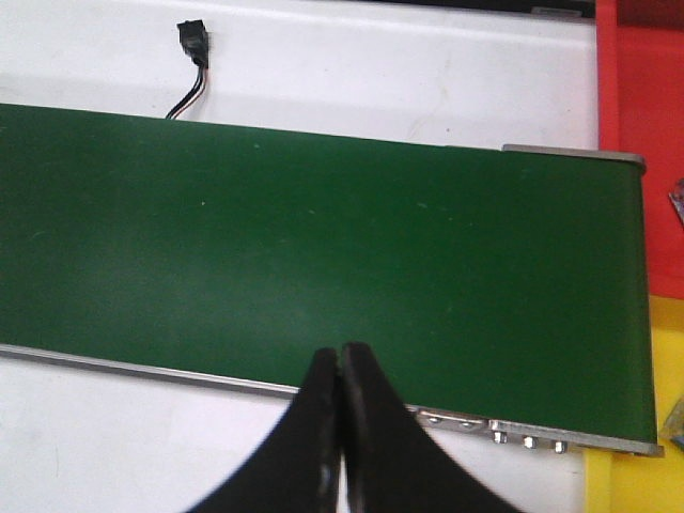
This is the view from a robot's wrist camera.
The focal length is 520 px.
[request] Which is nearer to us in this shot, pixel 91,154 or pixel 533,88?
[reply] Pixel 91,154
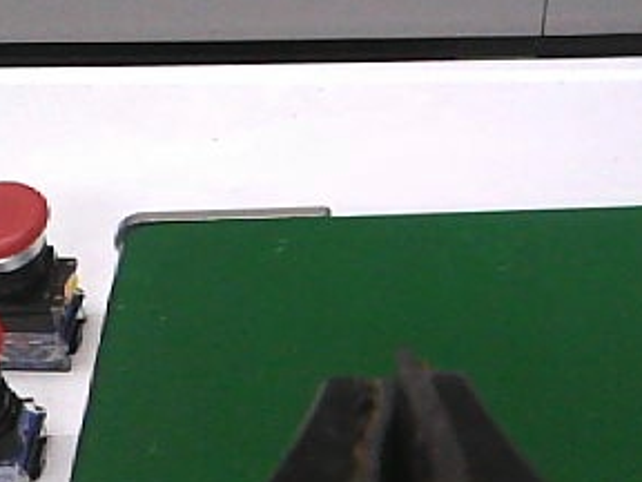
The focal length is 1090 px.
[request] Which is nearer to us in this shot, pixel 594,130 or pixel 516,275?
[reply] Pixel 516,275
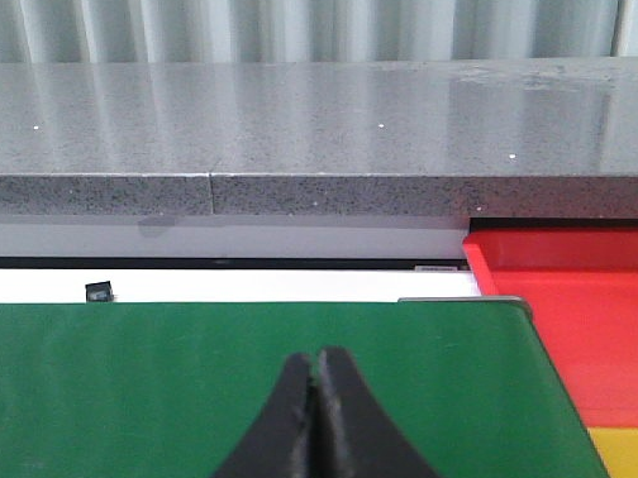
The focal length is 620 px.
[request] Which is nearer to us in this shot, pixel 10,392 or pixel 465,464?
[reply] Pixel 465,464
